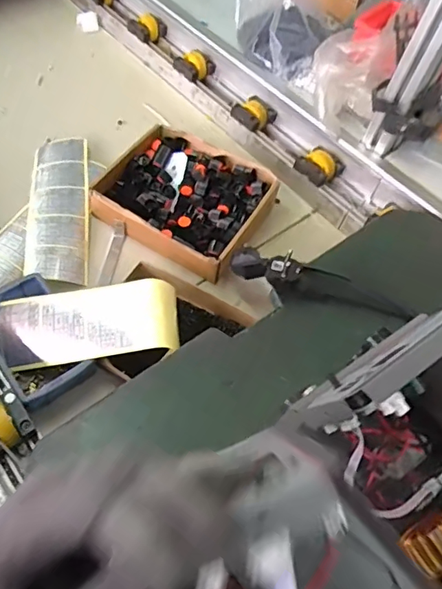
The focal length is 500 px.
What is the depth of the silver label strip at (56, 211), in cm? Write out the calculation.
Edges: (62, 139), (55, 280)
True span: about 20.6 cm
Span in pixels = sqrt((62 - 55)^2 + (280 - 139)^2) = 141 px
Depth = focal length * true span / span in pixels = 500 * 20.6 / 141 = 73.0 cm
